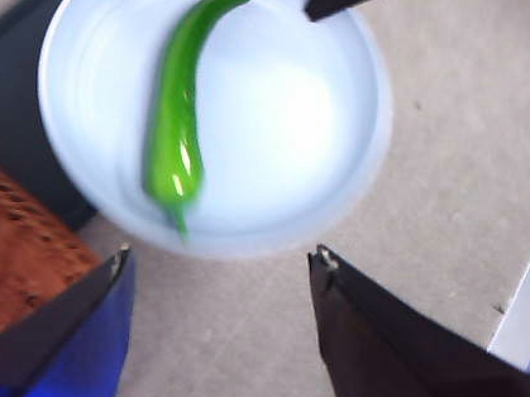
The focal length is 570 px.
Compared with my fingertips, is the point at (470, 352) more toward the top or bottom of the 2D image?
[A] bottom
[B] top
[A] bottom
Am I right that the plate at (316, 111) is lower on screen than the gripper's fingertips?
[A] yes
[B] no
[B] no
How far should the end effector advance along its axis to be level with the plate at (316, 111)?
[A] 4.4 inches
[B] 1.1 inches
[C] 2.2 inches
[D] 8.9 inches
[D] 8.9 inches
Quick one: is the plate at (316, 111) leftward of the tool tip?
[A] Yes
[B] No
[B] No
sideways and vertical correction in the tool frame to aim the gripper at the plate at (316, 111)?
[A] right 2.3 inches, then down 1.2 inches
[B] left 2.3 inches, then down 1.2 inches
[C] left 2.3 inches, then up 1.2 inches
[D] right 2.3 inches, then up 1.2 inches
[A] right 2.3 inches, then down 1.2 inches
